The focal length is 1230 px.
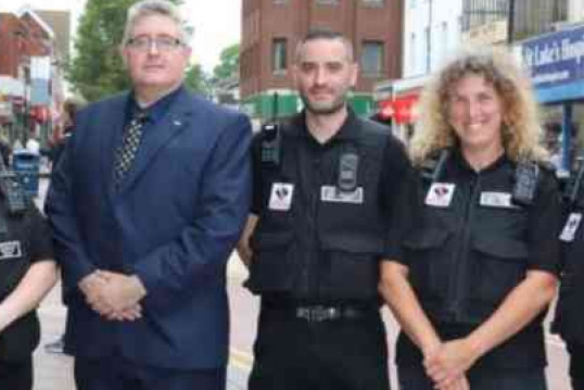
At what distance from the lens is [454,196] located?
437 centimetres

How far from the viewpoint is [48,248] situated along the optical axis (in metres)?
4.42

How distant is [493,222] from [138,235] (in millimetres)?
1251

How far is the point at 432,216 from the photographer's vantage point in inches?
172

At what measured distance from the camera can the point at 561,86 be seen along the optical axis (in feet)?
86.4

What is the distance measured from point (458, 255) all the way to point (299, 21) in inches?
2348

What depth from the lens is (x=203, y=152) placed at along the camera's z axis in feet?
14.5

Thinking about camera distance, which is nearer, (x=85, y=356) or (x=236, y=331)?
(x=85, y=356)

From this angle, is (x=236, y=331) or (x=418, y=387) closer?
(x=418, y=387)

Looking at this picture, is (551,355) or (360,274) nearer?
(360,274)

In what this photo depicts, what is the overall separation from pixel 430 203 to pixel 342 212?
39 cm

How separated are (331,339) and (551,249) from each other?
871mm

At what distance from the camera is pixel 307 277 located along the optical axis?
458 centimetres

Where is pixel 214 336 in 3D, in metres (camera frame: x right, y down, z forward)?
(-0.28, 0.52, 4.49)

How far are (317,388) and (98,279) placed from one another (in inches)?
37.6

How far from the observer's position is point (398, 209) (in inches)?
177

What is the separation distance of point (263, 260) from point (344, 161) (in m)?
0.49

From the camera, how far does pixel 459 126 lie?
4425 millimetres

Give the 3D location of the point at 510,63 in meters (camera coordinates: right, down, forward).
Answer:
(0.79, -0.48, 4.53)

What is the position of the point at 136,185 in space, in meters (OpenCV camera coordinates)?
(-0.56, -0.04, 4.42)

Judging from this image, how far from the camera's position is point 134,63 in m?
4.52
